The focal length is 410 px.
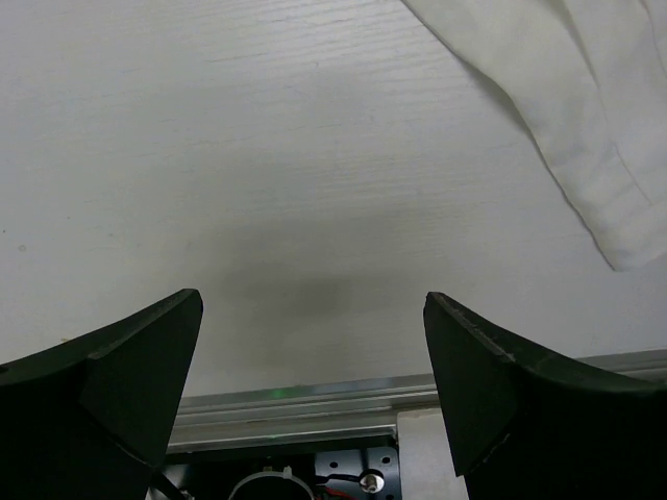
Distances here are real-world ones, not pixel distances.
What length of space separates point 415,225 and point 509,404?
0.177m

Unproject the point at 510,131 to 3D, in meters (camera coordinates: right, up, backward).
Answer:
(0.104, 0.069, -0.230)

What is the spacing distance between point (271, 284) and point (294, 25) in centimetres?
15.1

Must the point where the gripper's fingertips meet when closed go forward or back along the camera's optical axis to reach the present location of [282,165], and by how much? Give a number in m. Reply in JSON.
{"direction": "forward", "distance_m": 0.089}

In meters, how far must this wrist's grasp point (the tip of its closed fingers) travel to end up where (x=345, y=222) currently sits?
0.109

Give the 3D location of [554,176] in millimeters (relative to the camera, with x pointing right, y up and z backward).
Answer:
(135, 45, -238)

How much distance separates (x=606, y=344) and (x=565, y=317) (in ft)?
0.129

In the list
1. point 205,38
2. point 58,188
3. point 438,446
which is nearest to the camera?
point 205,38

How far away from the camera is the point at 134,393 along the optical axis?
0.332ft

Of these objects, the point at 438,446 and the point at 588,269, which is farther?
the point at 438,446

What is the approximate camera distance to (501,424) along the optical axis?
0.275 feet

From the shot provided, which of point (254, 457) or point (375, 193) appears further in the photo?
point (254, 457)

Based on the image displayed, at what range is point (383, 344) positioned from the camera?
0.282m

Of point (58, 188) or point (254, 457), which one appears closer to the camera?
point (58, 188)

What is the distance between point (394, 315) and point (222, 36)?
0.194 meters

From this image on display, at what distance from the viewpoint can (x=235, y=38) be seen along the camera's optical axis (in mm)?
215

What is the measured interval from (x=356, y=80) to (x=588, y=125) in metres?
0.132

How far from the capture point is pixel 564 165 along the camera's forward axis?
0.772 ft

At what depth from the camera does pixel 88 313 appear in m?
0.277

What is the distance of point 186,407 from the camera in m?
0.307

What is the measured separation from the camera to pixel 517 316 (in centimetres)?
27.2

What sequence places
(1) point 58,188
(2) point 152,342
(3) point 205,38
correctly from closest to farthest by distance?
(2) point 152,342
(3) point 205,38
(1) point 58,188

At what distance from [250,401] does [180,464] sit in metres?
0.082

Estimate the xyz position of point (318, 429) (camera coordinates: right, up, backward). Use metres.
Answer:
(-0.005, -0.134, -0.311)

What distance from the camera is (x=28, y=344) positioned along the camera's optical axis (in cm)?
28.7

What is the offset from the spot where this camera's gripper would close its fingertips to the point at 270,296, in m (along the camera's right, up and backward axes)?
(-0.031, -0.011, -0.120)

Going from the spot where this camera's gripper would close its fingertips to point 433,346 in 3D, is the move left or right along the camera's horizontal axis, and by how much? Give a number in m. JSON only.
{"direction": "right", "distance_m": 0.042}
